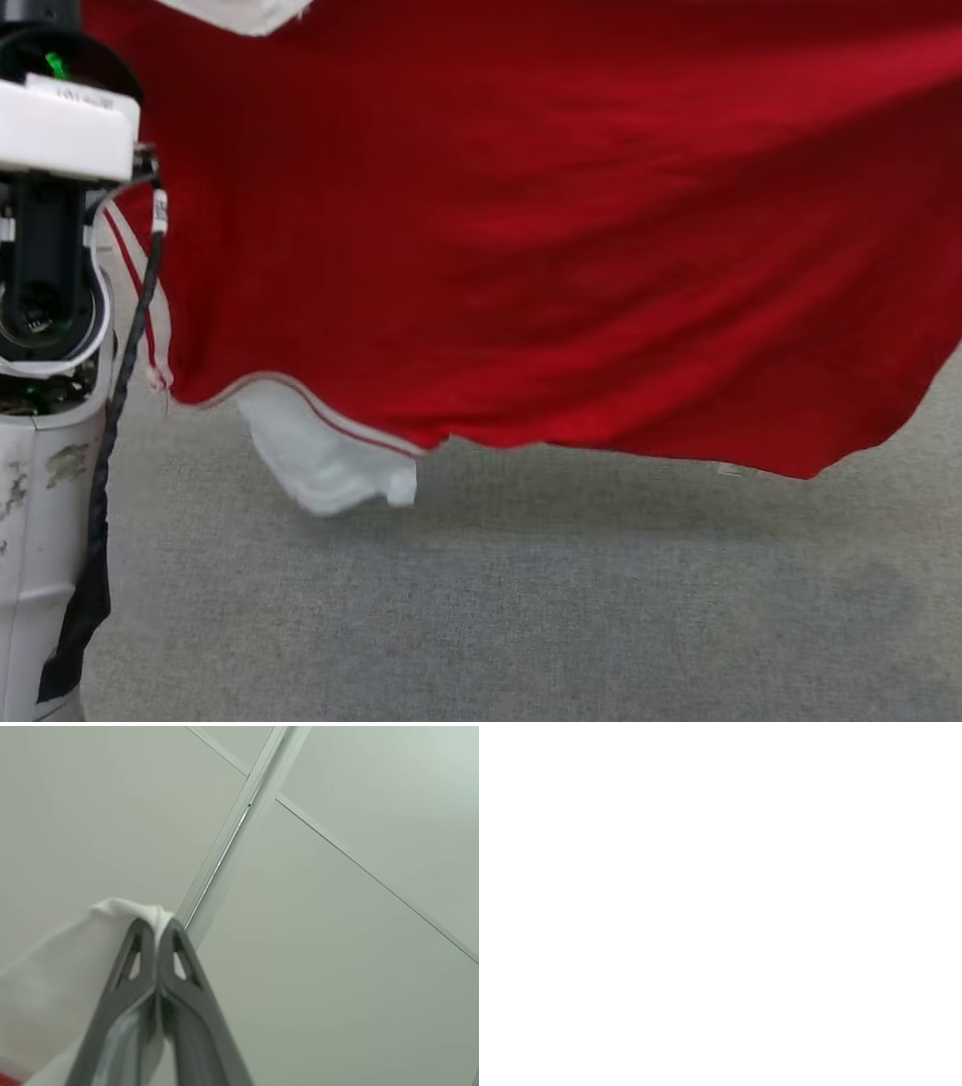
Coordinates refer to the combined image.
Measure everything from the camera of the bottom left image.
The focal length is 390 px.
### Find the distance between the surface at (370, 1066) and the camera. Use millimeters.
690 mm

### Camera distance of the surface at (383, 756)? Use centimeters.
67 cm

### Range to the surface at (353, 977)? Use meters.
0.65 m

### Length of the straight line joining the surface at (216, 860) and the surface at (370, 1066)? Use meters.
0.43 m

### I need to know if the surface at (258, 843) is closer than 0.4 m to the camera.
nope

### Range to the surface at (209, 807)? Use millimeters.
528 mm

